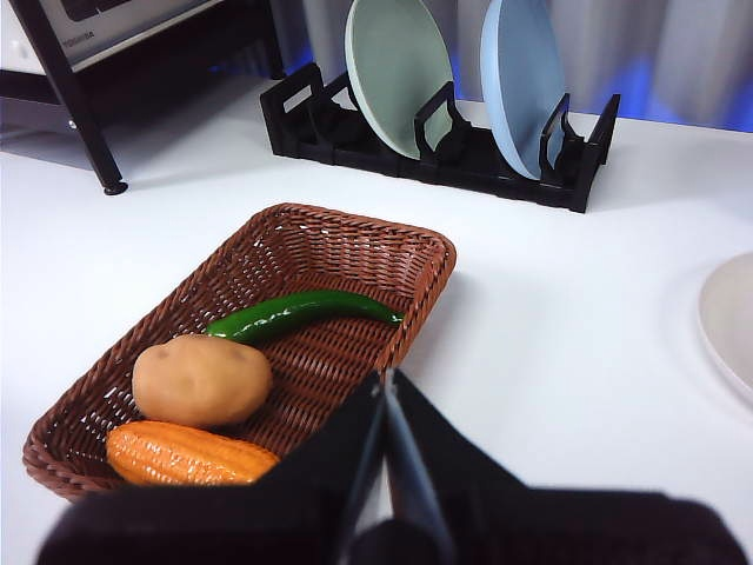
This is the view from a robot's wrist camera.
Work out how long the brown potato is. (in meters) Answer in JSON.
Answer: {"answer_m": 0.088}
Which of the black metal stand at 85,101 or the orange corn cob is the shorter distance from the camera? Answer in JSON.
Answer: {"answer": "orange corn cob"}
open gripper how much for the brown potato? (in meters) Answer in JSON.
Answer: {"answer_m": 0.061}
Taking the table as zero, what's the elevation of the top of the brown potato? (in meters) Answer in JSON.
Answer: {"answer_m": 0.078}
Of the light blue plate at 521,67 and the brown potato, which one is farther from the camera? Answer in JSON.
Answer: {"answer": "light blue plate"}
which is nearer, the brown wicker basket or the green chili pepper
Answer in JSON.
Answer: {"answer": "green chili pepper"}
